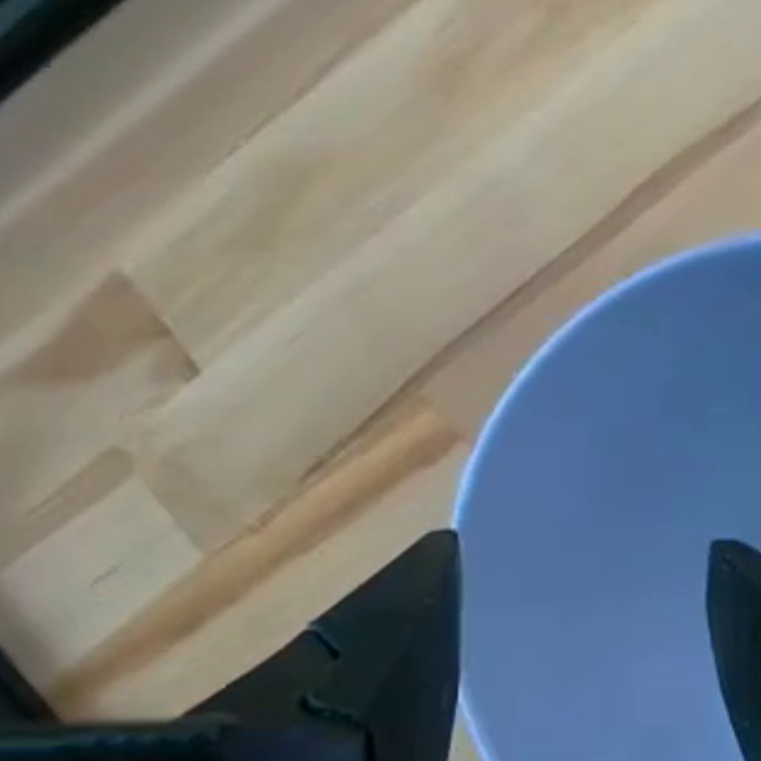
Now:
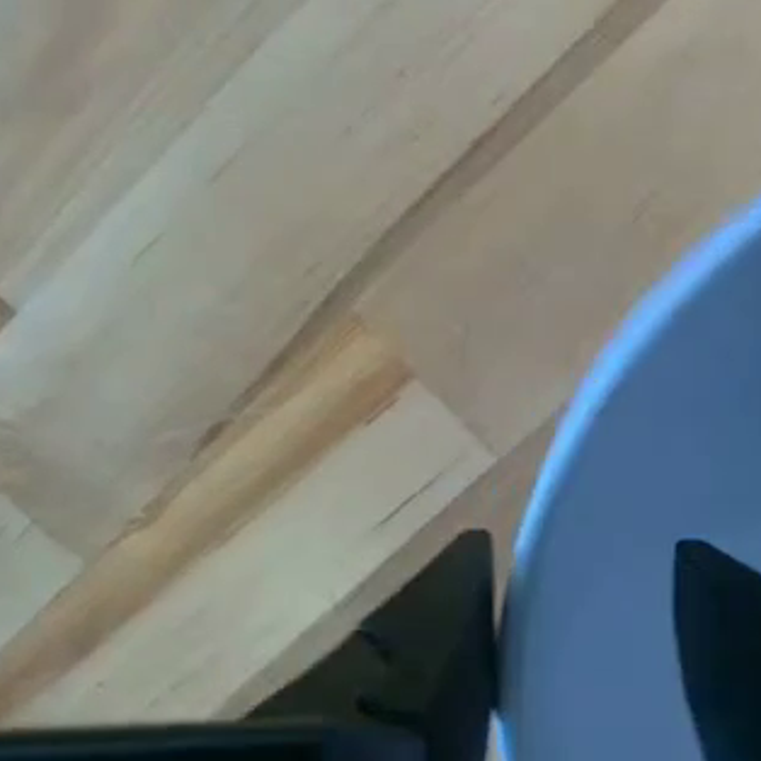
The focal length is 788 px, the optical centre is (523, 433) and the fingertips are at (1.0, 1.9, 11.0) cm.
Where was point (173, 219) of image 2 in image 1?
[315, 321]
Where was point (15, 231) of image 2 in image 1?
[213, 319]
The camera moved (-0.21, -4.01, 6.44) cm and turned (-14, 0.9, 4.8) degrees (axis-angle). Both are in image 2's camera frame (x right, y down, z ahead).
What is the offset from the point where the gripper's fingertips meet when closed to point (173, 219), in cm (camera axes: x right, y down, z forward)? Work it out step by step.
Same point in image 1: (315, 321)
Lens distortion: small
Without the rotation = (315, 321) rotated by (14, -0.9, -4.8) degrees = (270, 133)
Disparity in x = 270 - 173 = 97 px
Pixels from centre = 270 - 523 = -253 px
Depth = (focal length * move right - pixels from centre * move ahead) / disparity = (788 * (-0.21) - (-253) * 6.44) / 97 = (-165.48 - (-1629.32)) / 97 = 1463.84 / 97 = 15.1 cm
Right of the camera = (x - centre x) * depth / focal length = (173 - 523) * 15.1 / 788 = -6.7 cm
Down from the camera = (y - centre y) * depth / focal length = (219 - 433) * 15.1 / 788 = -4.1 cm
Offset = (right, down, depth) - fingertips = (-6.7, -4.1, 15.1) - (1.0, 1.9, 11.0) = (-7.7, -6.0, 4.1) cm
Would closing now pinch that exact spot? no
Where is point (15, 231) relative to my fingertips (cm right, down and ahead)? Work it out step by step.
Same point in image 1: (213, 319)
Lens distortion: small
Without the rotation = (213, 319) rotated by (14, -0.9, -4.8) degrees = (160, 140)
Disparity in x = 160 - 15 = 145 px
Pixels from centre = 160 - 523 = -363 px
Depth = (focal length * move right - pixels from centre * move ahead) / disparity = (788 * (-0.21) - (-363) * 6.44) / 145 = (-165.48 - (-2337.72)) / 145 = 2172.24 / 145 = 15.0 cm
Right of the camera = (x - centre x) * depth / focal length = (15 - 523) * 15.0 / 788 = -9.7 cm
Down from the camera = (y - centre y) * depth / focal length = (231 - 433) * 15.0 / 788 = -3.8 cm
Offset = (right, down, depth) - fingertips = (-9.7, -3.8, 15.0) - (1.0, 1.9, 11.0) = (-10.7, -5.7, 4.0) cm
Would closing now pinch that exact spot? no
